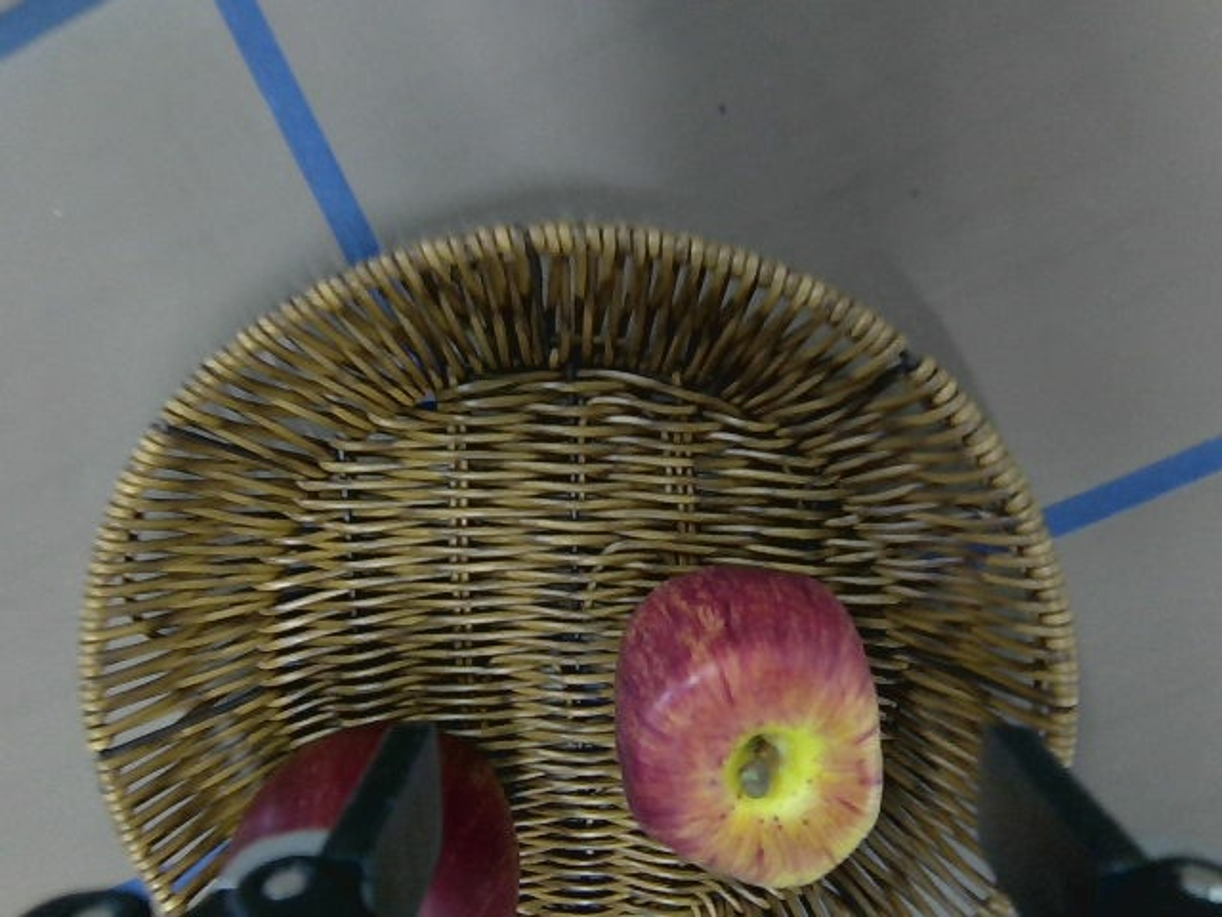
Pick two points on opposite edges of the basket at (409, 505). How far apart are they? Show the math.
True size ≈ 23.9 cm
Edge pixels: (92, 569), (1058, 569)
Size in pixels = 1058 − 92 = 966 px
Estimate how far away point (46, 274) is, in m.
0.24
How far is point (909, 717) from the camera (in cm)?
25.9
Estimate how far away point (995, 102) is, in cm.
22.8
